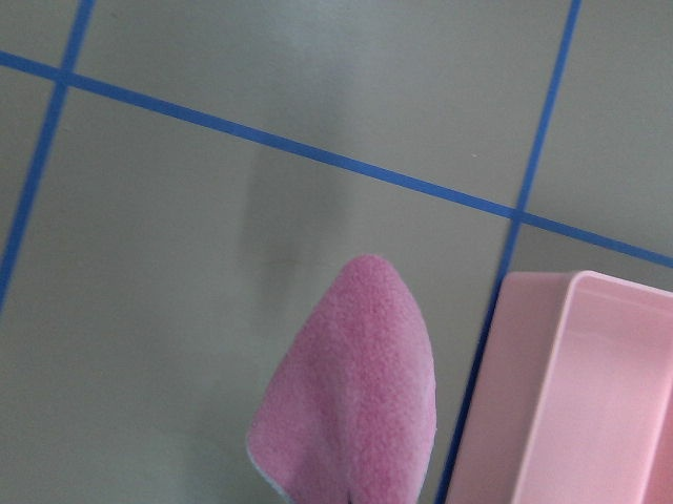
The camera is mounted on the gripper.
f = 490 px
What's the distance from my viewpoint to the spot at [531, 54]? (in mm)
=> I'd say 454 millimeters.
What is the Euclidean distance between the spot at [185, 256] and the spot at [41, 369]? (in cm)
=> The distance is about 13.9 centimeters.
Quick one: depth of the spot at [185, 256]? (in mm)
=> The spot at [185, 256] sits about 396 millimeters away.
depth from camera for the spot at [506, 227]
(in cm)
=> Approximately 45.7 centimeters.
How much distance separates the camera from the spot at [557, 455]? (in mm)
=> Close to 481 millimeters.
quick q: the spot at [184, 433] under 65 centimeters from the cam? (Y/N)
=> Y
